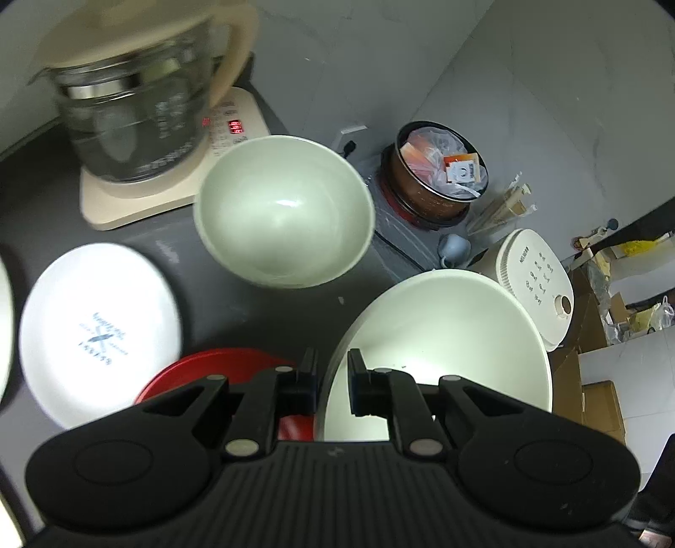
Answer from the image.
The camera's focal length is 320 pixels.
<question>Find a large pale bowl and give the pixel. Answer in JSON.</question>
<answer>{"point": [438, 337]}</answer>
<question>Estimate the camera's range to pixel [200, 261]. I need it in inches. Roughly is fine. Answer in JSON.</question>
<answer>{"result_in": 11}</answer>
